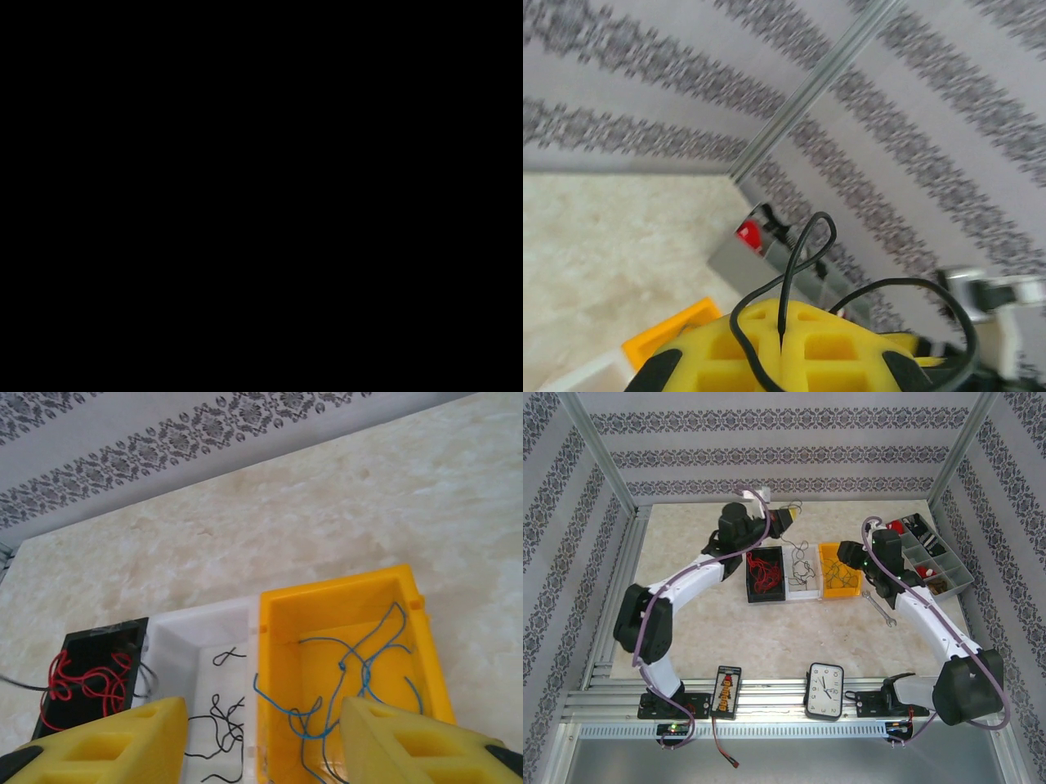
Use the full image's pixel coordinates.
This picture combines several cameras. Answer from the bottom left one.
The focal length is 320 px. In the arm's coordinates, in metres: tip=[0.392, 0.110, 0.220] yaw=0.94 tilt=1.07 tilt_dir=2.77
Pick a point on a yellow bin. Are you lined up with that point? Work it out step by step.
Yellow bin: at (343, 583)
Spot straight below the gripper: (372, 761)
Gap right in the picture ≈ 0.011 m (as if seen from straight overhead; perspective puts the point's pixel left of the landing spot)
Gap up in the picture ≈ 0.117 m
Picture right, in the arm's axes = (cos(yaw), sin(yaw)) = (cos(0.94), sin(0.94)) = (0.590, 0.808)
Picture up, in the arm's axes = (-sin(yaw), cos(yaw)) = (-0.808, 0.590)
Move = gap right * picture right + gap up * picture up = 0.011 * (0.590, 0.808) + 0.117 * (-0.808, 0.590) = (-0.088, 0.078) m
Goal = tip + move = (0.392, 0.110) + (-0.088, 0.078) = (0.304, 0.188) m
Length of the move = sqrt((-0.088)^2 + 0.078^2) = 0.118 m
Lined up (within 0.02 m)? 0.118 >= 0.02, so no
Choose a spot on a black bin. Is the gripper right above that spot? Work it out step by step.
Black bin: at (107, 631)
Spot straight below the gripper: (372, 761)
Gap right in the picture ≈ -0.236 m
Gap up in the picture ≈ 0.123 m
Picture right, in the arm's axes = (cos(yaw), sin(yaw)) = (cos(0.94), sin(0.94)) = (0.590, 0.808)
Picture up, in the arm's axes = (-sin(yaw), cos(yaw)) = (-0.808, 0.590)
Move = gap right * picture right + gap up * picture up = -0.236 * (0.590, 0.808) + 0.123 * (-0.808, 0.590) = (-0.239, -0.118) m
Goal = tip + move = (0.392, 0.110) + (-0.239, -0.118) = (0.153, -0.008) m
Length of the move = sqrt((-0.239)^2 + (-0.118)^2) = 0.267 m
Lined up (within 0.02 m)? 0.267 >= 0.02, so no
